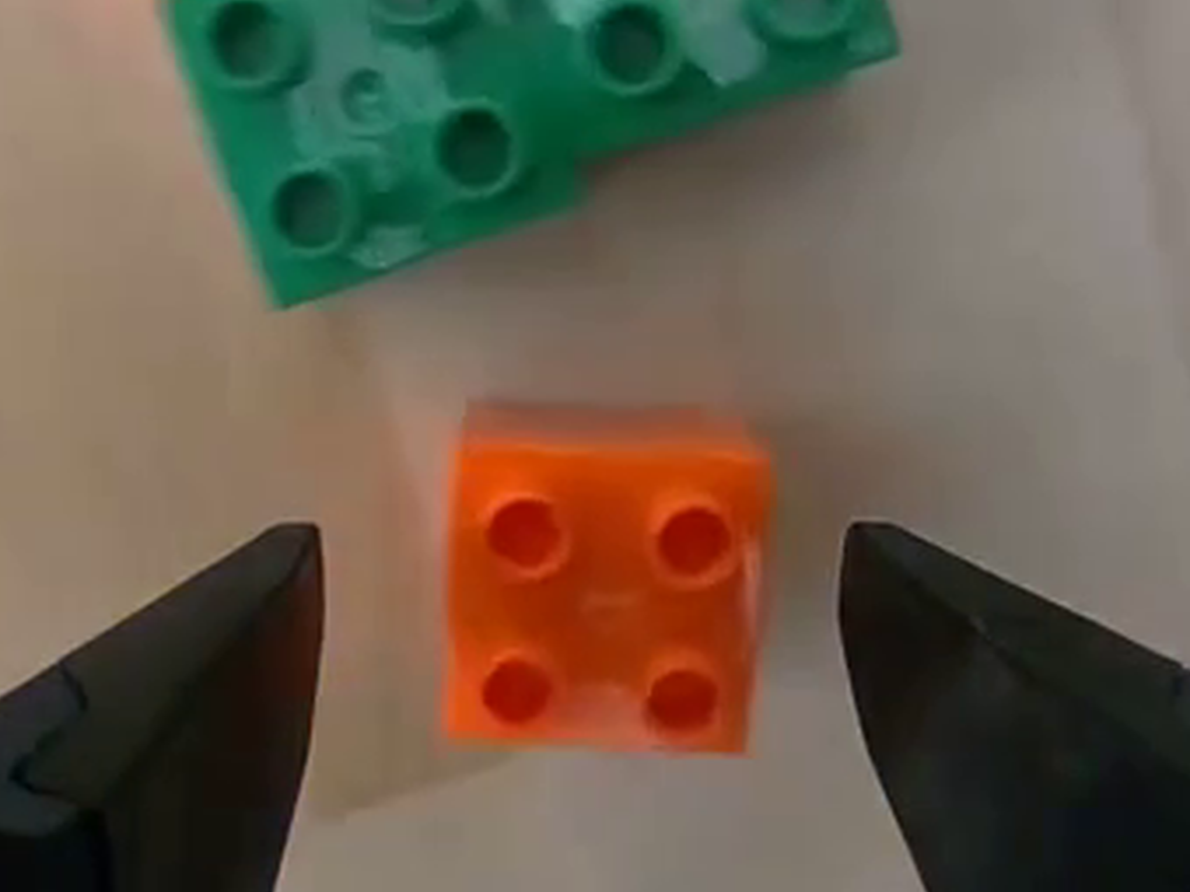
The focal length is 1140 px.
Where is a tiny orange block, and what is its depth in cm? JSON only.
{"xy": [610, 578], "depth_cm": 11.2}
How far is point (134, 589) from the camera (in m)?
0.14
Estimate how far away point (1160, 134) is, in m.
0.12
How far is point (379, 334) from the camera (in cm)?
13.2
